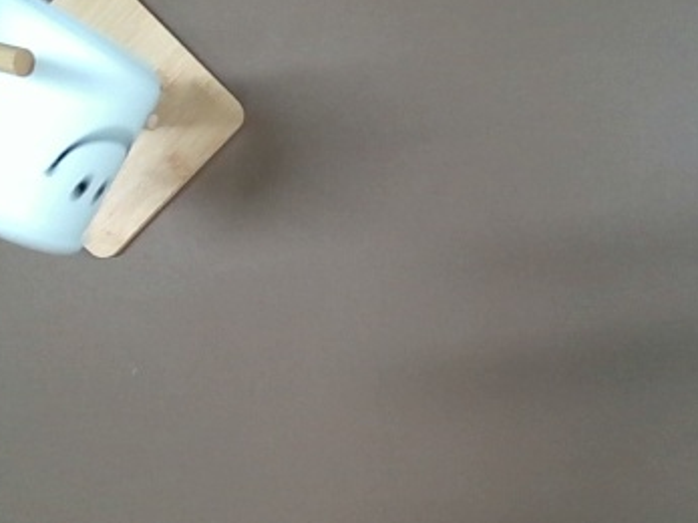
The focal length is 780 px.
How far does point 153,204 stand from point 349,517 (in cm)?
29.0

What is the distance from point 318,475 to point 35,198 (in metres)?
0.370

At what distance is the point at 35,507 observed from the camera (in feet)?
2.042

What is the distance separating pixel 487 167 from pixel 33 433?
1.360 feet

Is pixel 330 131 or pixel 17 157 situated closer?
pixel 17 157

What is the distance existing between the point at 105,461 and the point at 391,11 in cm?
41.5

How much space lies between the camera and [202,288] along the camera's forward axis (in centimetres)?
60.8

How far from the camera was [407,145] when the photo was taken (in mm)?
596

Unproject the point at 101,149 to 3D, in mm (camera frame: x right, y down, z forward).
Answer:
(-103, -46, 328)

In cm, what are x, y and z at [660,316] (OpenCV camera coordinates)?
(24.2, 4.3, 59.9)

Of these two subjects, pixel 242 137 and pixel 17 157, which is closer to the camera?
pixel 17 157

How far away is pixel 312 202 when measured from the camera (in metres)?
0.601

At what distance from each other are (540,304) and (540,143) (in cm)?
12.3

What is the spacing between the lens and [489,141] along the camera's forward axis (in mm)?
594

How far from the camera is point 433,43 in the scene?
591mm

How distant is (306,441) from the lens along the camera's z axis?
613 millimetres

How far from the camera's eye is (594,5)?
58.6 centimetres

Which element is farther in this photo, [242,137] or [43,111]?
[242,137]

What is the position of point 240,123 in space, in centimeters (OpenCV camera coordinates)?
(-8.1, -10.3, 59.2)

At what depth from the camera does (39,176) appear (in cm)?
31.5

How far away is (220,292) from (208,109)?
13.9 cm
